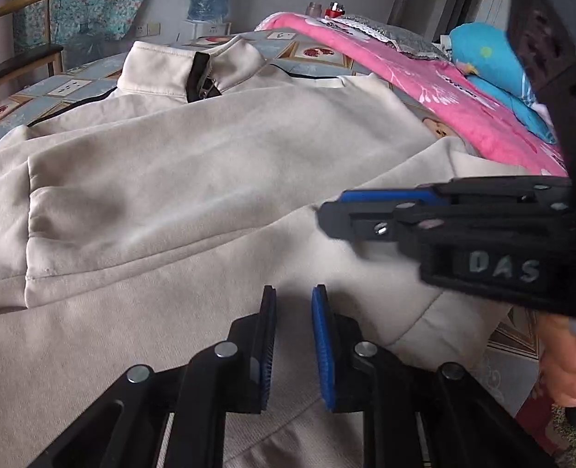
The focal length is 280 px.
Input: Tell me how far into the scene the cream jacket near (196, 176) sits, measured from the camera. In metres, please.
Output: I'd estimate 0.177 m.
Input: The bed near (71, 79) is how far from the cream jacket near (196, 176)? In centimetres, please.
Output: ~36.7 cm
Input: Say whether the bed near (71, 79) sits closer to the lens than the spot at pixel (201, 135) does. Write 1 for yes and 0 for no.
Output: 0
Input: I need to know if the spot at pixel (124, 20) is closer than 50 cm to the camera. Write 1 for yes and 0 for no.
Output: 0
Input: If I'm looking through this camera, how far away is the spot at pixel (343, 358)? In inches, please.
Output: I'd say 3.1 in.
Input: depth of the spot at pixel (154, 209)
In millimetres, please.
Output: It's about 154 mm away.
